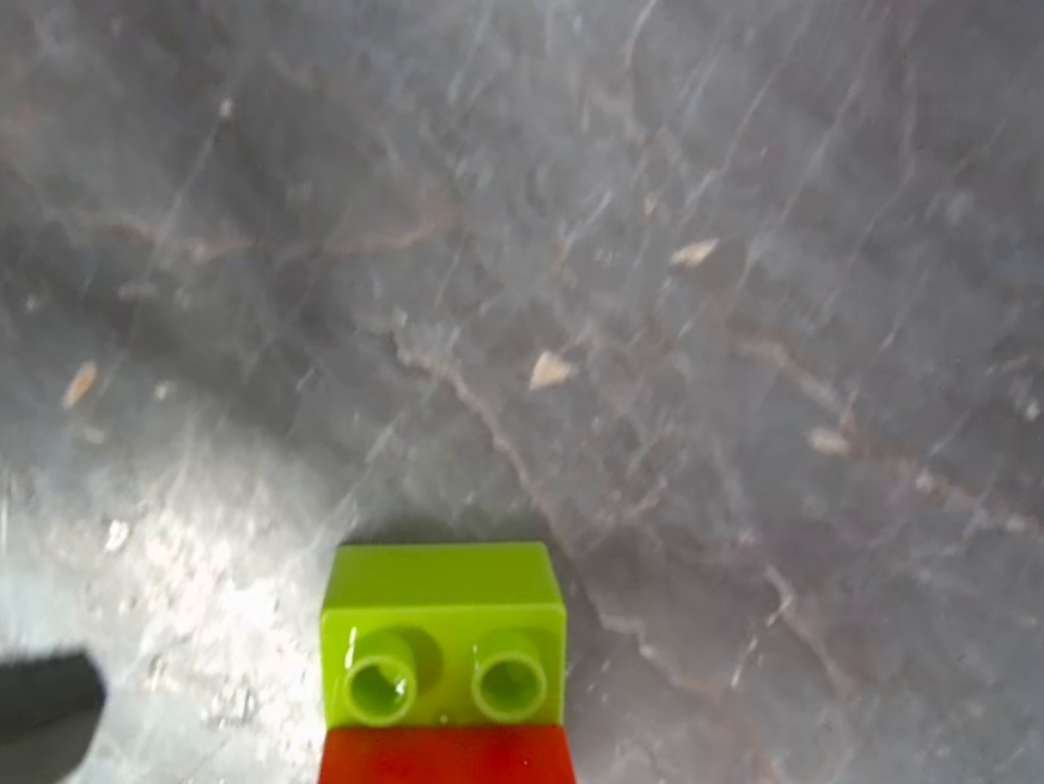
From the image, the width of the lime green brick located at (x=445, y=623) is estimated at 3 centimeters.
